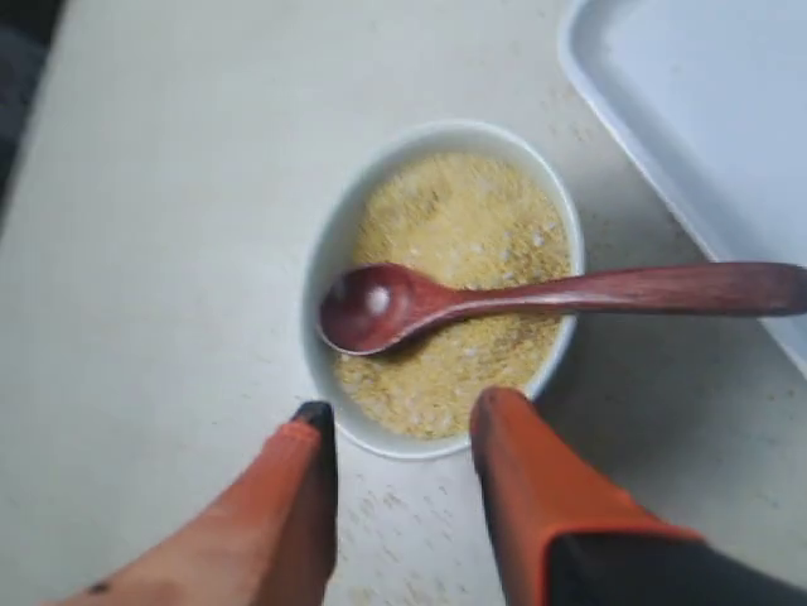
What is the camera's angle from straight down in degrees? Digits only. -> 40
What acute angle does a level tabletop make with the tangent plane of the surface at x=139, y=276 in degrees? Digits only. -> 0
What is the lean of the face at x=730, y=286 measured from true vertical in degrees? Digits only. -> 88
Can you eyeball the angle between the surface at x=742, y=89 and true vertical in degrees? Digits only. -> 89
